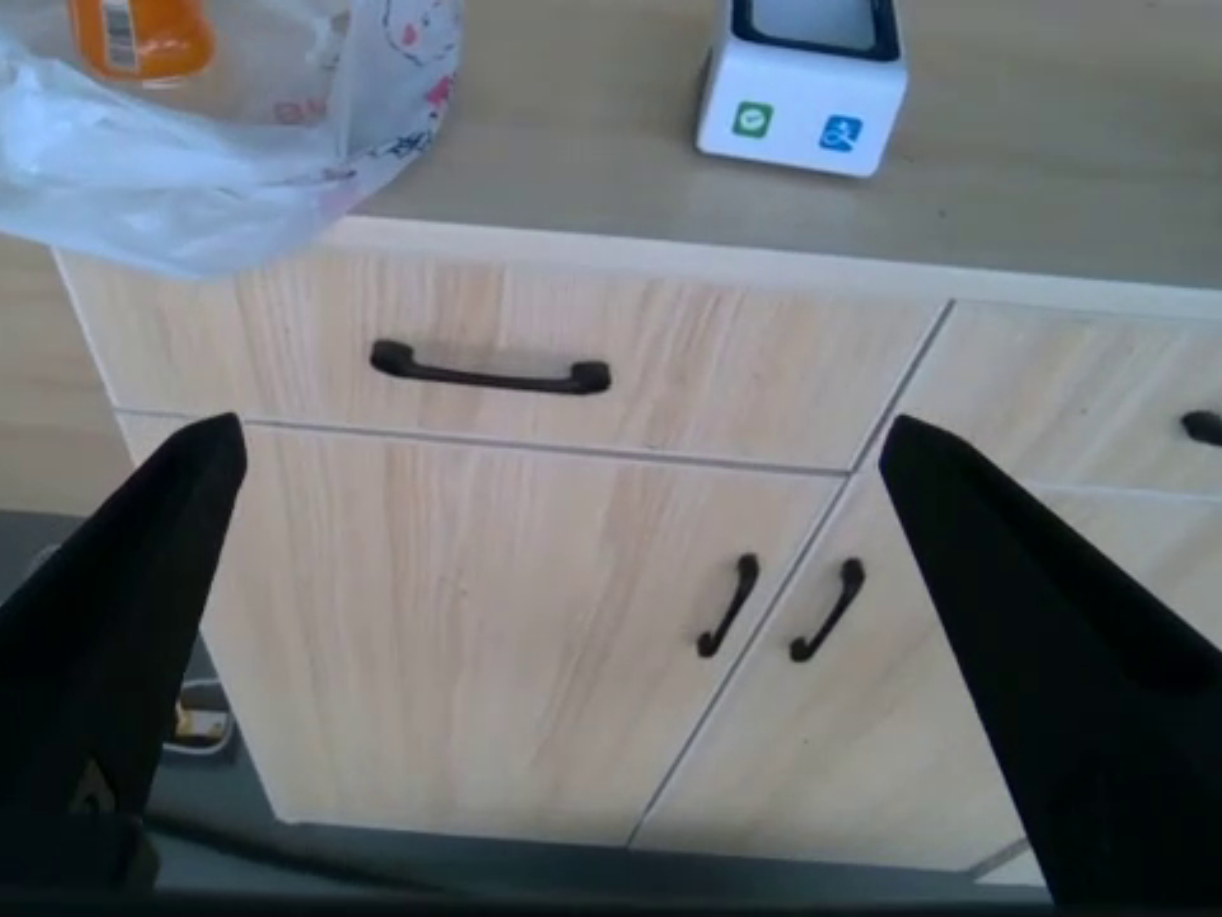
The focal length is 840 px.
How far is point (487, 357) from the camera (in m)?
0.444
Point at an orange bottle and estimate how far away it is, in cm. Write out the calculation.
Position in the image: (143, 39)
Endpoints: (77, 40), (215, 40)
Span in the image = 215 − 77 = 138 px
Real span ≈ 6.6 cm
Depth = focal length × real span ÷ span in the image = 840 × 6.6 ÷ 138 = 40.2 cm
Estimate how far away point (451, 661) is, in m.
0.701
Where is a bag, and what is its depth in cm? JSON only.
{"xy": [189, 177], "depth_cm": 33.2}
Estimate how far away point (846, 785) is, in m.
0.847
